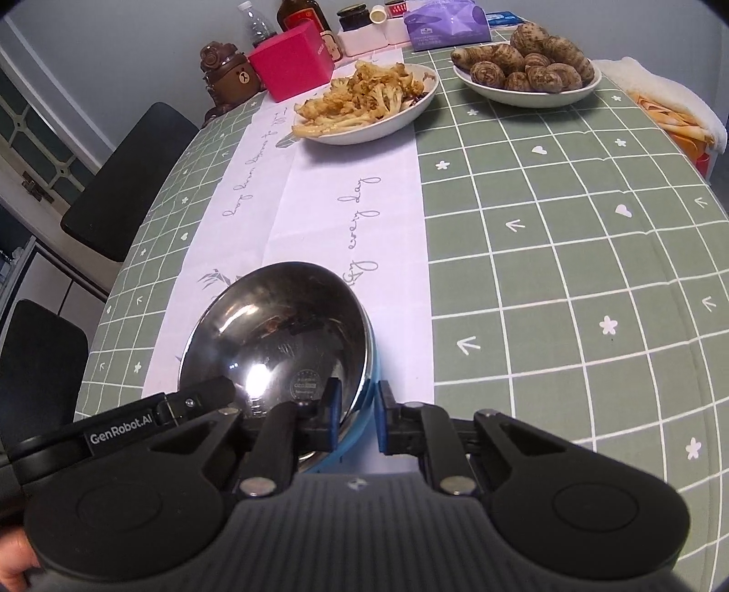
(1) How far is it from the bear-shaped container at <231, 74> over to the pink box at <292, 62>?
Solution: approx 8.4 inches
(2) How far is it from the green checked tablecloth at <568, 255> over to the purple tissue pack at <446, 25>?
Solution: approx 19.6 inches
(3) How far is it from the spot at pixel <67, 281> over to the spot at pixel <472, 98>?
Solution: approx 80.1 inches
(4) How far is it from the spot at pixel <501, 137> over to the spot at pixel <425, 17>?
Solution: approx 14.0 inches
